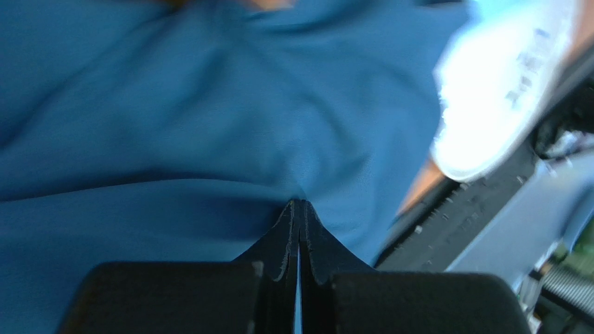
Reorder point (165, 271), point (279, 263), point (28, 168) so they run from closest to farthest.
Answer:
point (165, 271) < point (279, 263) < point (28, 168)

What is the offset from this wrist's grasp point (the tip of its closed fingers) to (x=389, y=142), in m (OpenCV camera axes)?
(0.052, -0.035, 0.026)

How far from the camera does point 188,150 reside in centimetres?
12.0

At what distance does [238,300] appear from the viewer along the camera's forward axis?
0.031 metres

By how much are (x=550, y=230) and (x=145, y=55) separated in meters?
0.792

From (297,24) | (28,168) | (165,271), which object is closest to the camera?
(165,271)

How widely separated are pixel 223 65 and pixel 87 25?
0.143 ft

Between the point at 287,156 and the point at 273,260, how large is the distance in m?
0.070

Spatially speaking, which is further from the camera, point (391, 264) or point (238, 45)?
point (391, 264)

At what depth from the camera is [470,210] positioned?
1.127 ft

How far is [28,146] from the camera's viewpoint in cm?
9.4

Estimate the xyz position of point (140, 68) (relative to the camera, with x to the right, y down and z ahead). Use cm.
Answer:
(-5.5, -3.5, 10.2)

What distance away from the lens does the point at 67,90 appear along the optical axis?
0.095 m

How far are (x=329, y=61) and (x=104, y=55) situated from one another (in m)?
0.090

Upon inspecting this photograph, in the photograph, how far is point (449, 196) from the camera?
308 millimetres

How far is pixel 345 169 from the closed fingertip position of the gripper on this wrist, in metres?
0.035

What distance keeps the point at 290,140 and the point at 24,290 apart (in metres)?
0.116

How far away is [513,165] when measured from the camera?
1.178 ft

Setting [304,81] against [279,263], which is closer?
[279,263]

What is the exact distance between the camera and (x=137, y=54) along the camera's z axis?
10.2 cm

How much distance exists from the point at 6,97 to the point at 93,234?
0.172 ft

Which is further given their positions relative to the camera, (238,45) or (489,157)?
(489,157)

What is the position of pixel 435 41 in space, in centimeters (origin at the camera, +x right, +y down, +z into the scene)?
(7.7, -7.3, 17.1)

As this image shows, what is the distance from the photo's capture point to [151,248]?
0.125 meters

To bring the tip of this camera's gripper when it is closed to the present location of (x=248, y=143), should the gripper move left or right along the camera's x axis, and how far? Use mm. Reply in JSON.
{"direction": "left", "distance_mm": 22}

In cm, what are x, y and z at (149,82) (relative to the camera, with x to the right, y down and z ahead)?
(-5.3, -3.1, 10.5)

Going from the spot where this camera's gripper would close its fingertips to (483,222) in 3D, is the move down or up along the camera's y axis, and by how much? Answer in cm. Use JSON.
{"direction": "down", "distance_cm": 4.8}
